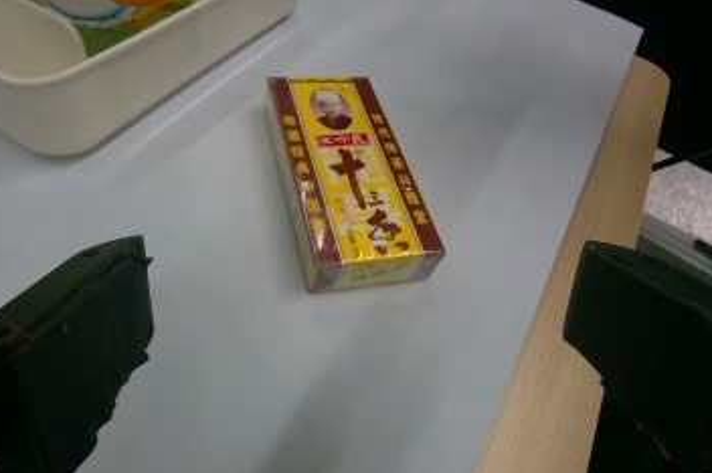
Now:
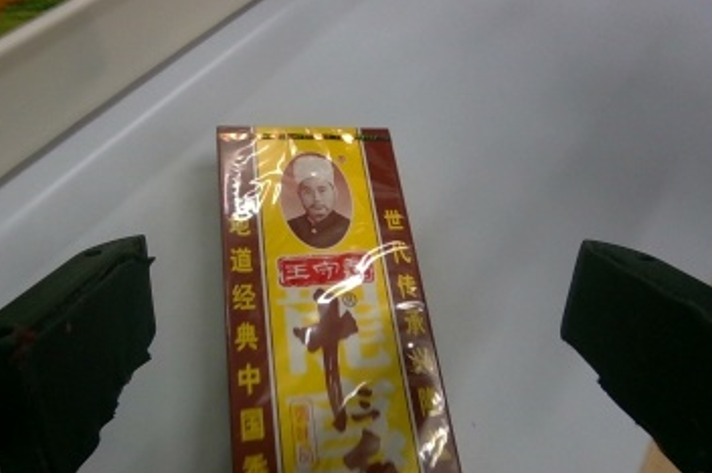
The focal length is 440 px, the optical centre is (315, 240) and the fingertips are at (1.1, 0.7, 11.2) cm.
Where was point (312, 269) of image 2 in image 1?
[334, 139]
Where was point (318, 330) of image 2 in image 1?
[342, 166]
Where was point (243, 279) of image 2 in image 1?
[296, 144]
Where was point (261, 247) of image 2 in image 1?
[304, 130]
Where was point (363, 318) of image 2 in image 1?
[367, 161]
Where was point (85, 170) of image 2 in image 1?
[185, 114]
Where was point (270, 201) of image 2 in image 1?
[304, 109]
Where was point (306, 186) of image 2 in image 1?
[324, 103]
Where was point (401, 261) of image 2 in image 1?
[385, 137]
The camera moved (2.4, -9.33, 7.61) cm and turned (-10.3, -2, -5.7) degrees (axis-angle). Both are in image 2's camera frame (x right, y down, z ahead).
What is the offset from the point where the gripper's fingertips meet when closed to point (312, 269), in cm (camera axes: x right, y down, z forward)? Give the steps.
Match in image 1: (334, 139)
Lens distortion: small
With the camera's turn undone = (334, 139) rotated by (10.3, 2, 5.7) degrees = (366, 54)
Shift in y = 54 - 269 = -215 px
Pixels from centre = 54 - 240 = -186 px
Depth = (focal length × move down - pixels from centre × move ahead) / shift = (440 × (-9.33) - (-186) × 7.61) / (-215) = (-4105.2 - (-1415.46)) / (-215) = -2689.74 / (-215) = 12.5 cm
Right of the camera = (x - centre x) × depth / focal length = (312 - 315) × 12.5 / 440 = -0.1 cm
Down from the camera = (y - centre y) × depth / focal length = (269 - 240) × 12.5 / 440 = 0.8 cm
Offset = (right, down, depth) - fingertips = (-0.1, 0.8, 12.5) - (1.1, 0.7, 11.2) = (-1.2, 0.1, 1.3) cm
Between the fingers? maybe
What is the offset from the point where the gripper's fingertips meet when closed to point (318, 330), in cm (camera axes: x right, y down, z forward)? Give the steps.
Match in image 1: (342, 166)
Lens distortion: small
With the camera's turn undone = (342, 166) rotated by (10.3, 2, 5.7) degrees = (371, 85)
Shift in y = 85 - 330 = -245 px
Pixels from centre = 85 - 240 = -155 px
Depth = (focal length × move down - pixels from centre × move ahead) / shift = (440 × (-9.33) - (-155) × 7.61) / (-245) = (-4105.2 - (-1179.55)) / (-245) = -2925.65 / (-245) = 11.9 cm
Right of the camera = (x - centre x) × depth / focal length = (318 - 315) × 11.9 / 440 = 0.1 cm
Down from the camera = (y - centre y) × depth / focal length = (330 - 240) × 11.9 / 440 = 2.4 cm
Offset = (right, down, depth) - fingertips = (0.1, 2.4, 11.9) - (1.1, 0.7, 11.2) = (-1.0, 1.7, 0.7) cm
Between the fingers? no
